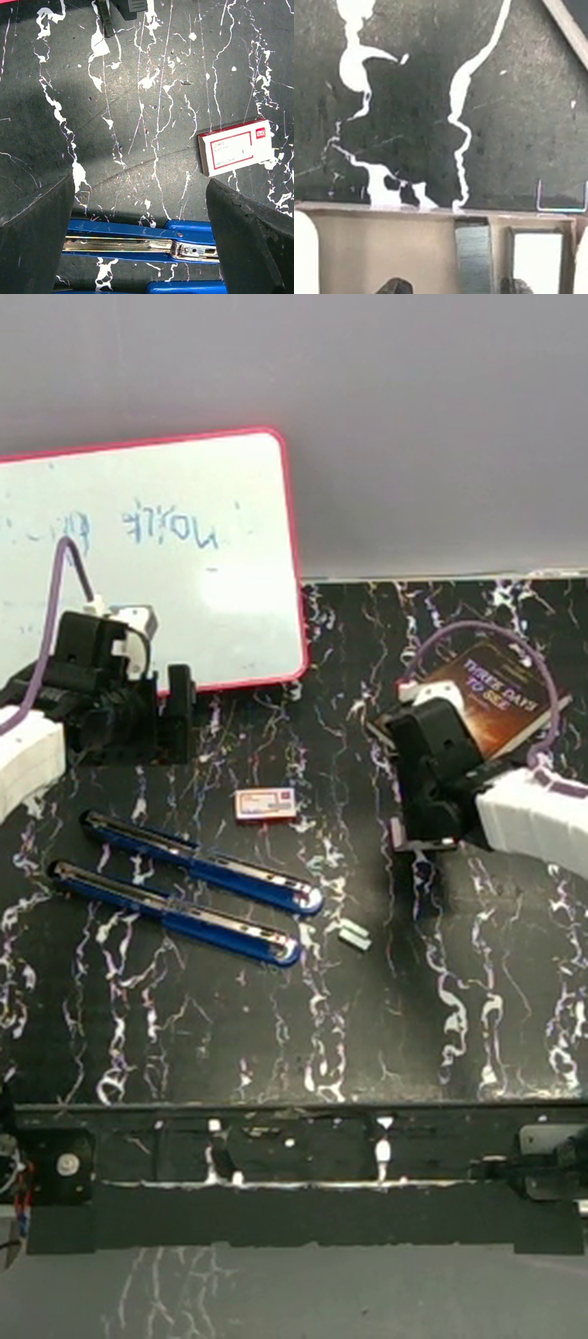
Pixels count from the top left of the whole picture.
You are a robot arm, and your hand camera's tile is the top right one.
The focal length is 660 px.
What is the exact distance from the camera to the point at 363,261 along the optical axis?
0.163 metres

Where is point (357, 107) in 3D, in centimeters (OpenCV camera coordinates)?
(-2.0, -0.9, 16.2)

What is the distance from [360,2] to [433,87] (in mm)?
26

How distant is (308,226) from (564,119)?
0.218 ft

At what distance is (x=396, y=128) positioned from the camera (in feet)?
0.532

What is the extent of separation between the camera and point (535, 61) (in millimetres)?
161

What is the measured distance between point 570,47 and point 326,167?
0.215 ft

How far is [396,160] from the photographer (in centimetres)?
16.3

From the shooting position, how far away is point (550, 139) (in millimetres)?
163

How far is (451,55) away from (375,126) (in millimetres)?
25

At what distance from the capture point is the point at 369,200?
164 millimetres

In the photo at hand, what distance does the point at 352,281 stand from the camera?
164mm

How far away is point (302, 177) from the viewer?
0.536 feet

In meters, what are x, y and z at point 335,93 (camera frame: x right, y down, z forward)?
(-0.025, -0.012, 0.161)
